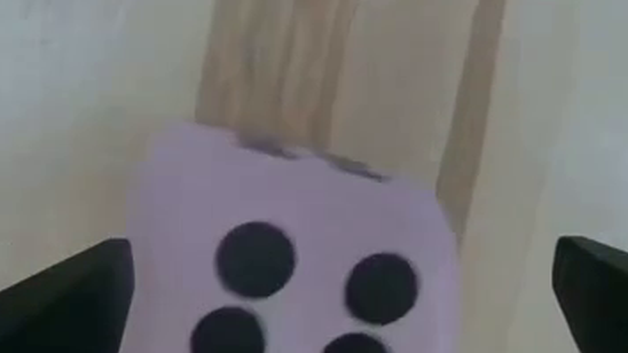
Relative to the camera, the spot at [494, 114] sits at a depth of 21.1 centimetres.
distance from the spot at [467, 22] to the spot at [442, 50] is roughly 1.3 centimetres
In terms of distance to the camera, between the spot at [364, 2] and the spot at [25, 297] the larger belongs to the spot at [364, 2].
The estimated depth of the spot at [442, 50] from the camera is 20.3 centimetres.
